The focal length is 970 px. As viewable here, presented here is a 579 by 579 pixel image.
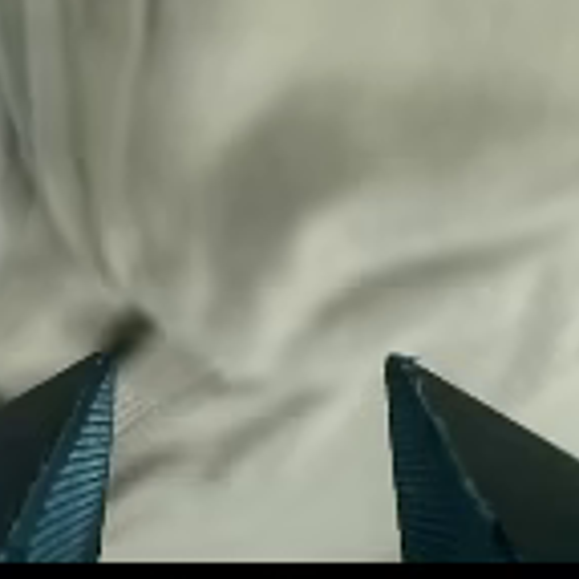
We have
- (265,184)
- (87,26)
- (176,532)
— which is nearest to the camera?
(87,26)

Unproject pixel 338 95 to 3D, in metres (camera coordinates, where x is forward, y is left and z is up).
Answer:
(0.194, -0.010, 0.039)

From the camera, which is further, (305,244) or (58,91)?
(305,244)

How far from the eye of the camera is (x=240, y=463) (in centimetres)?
25.4

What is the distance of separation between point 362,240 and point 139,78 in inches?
2.95

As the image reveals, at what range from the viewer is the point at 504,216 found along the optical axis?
244 mm

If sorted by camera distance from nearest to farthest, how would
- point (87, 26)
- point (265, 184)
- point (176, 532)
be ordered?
1. point (87, 26)
2. point (265, 184)
3. point (176, 532)

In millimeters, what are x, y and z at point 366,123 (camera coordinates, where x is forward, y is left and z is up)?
(203, -16, 35)

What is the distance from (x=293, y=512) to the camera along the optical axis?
0.918 feet

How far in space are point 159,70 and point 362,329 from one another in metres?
0.10

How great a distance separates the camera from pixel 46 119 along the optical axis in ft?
0.54

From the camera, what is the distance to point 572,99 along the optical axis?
0.23 m

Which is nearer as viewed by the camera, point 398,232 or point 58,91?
point 58,91

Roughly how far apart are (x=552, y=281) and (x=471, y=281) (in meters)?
0.03

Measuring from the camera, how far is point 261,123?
189mm

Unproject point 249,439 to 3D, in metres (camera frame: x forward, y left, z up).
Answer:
(0.249, 0.010, -0.038)

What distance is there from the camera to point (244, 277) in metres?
0.21

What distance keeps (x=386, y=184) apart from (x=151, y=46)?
0.07 meters

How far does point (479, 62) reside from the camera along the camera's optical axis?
20.8cm

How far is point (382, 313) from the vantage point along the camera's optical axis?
24.5 centimetres

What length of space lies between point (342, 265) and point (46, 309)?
70mm

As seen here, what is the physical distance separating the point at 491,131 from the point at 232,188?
0.217 ft
